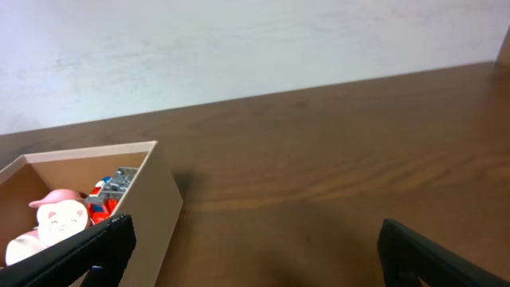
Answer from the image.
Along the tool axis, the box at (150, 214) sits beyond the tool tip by 13.7 cm.
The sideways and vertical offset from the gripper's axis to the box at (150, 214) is 10.6 cm to the left and 10.6 cm down.
